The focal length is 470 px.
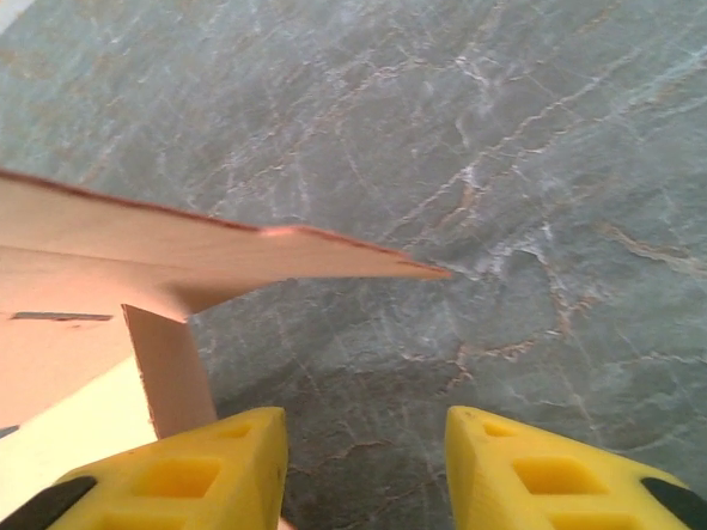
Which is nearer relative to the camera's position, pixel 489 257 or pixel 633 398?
pixel 633 398

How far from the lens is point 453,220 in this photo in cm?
14.9

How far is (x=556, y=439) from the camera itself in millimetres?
75

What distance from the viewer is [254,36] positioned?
23.6cm

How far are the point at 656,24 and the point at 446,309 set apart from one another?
0.334ft

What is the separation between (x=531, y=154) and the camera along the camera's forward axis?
14.0 cm

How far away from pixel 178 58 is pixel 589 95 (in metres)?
0.23

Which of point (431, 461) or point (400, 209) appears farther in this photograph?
point (400, 209)

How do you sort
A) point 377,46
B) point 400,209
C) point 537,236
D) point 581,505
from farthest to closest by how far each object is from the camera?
point 377,46, point 400,209, point 537,236, point 581,505

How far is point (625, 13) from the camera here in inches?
5.28

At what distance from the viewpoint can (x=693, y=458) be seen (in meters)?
0.10

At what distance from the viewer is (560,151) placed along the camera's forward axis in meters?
0.14

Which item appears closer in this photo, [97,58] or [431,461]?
[431,461]

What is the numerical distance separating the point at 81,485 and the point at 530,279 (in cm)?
11.3

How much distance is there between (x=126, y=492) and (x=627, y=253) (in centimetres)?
12.1

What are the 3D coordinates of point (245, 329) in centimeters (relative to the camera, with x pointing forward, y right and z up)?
(18.9, -4.3, -2.6)

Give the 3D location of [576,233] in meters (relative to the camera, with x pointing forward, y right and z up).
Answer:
(0.128, 0.062, 0.009)

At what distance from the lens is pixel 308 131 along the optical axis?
0.645 ft

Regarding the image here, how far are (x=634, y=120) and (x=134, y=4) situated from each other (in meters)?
0.34

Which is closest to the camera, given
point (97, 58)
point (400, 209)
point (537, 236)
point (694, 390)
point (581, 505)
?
point (581, 505)

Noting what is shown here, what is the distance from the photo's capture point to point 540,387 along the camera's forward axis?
0.12 meters

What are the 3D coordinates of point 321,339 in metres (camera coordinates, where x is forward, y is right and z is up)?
(0.167, -0.011, -0.026)

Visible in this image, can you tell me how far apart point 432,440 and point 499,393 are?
0.97 inches
